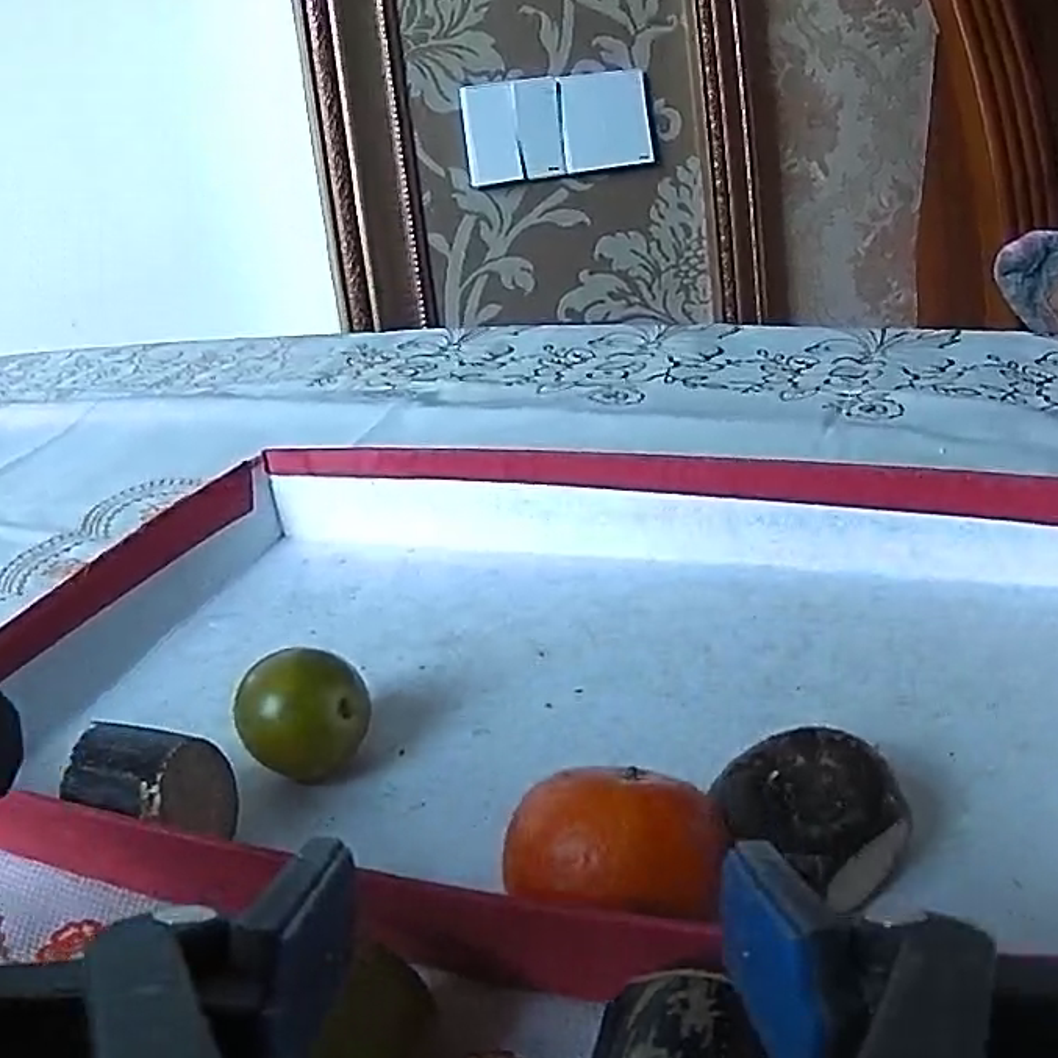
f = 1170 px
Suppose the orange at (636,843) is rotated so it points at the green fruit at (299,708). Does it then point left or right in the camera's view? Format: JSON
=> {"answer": "left"}
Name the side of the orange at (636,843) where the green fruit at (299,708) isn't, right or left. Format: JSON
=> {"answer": "right"}
